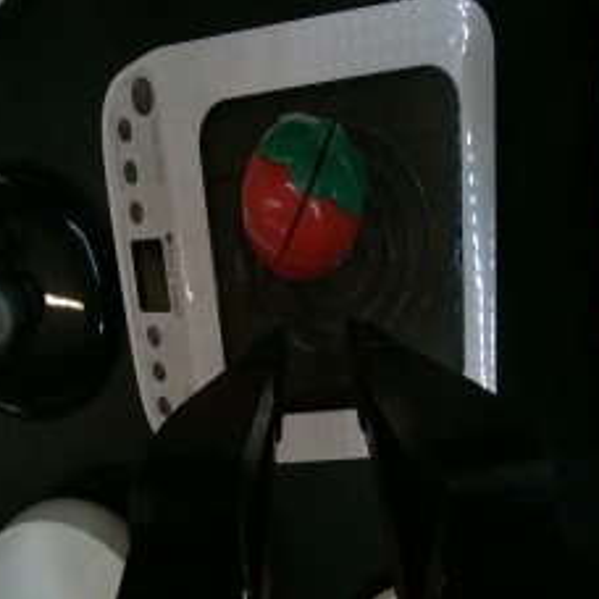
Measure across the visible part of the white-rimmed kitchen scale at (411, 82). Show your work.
Physical size ≈ 19.7 cm
Edge pixels: (120, 263), (493, 213)
Apparent size = √((493 − 120)² + (263 − 213)²) = 376 px
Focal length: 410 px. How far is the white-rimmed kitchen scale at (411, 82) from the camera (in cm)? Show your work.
Depth = focal length × physical size / apparent size = 410 × 19.7 / 376 = 21.5 cm
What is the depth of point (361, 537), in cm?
24.1
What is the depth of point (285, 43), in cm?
20.2
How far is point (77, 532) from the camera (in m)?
0.230
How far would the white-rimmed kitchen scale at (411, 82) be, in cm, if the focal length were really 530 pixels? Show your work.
Depth = focal length × physical size / apparent size = 530 × 19.7 / 376 = 27.8 cm
